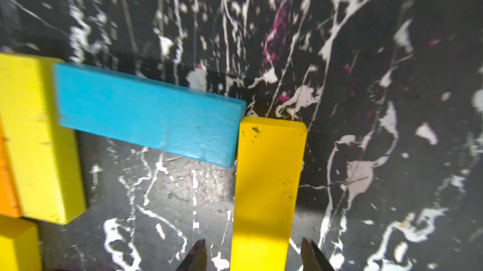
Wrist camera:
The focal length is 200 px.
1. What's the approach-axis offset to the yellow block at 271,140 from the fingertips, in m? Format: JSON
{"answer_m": 0.016}
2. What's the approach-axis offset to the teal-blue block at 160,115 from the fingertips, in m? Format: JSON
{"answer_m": 0.025}
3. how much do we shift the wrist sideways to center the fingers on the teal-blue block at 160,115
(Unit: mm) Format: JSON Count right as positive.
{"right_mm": -46}
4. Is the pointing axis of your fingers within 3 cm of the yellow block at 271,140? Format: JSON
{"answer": false}
